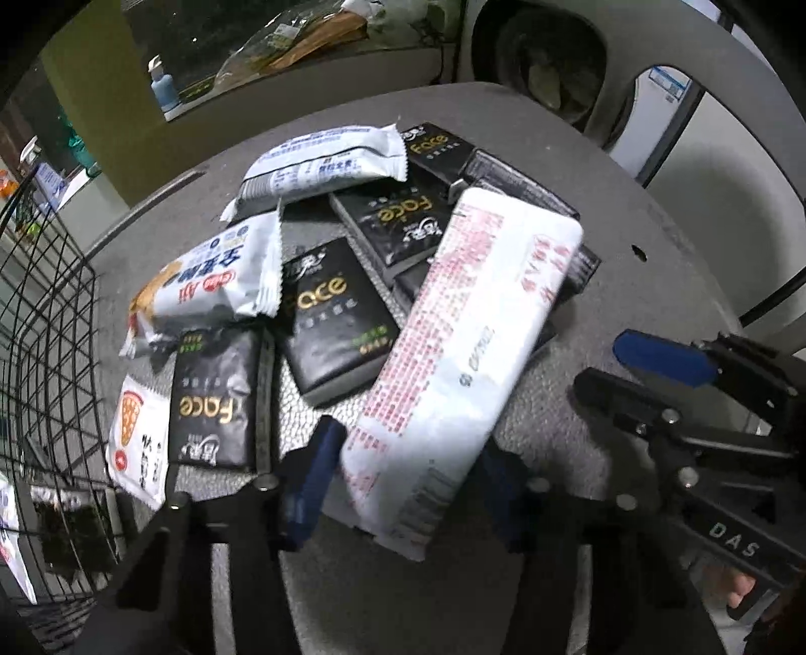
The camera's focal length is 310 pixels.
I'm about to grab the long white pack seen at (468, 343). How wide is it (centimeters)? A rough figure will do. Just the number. 4
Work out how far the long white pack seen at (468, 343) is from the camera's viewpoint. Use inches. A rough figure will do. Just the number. 4
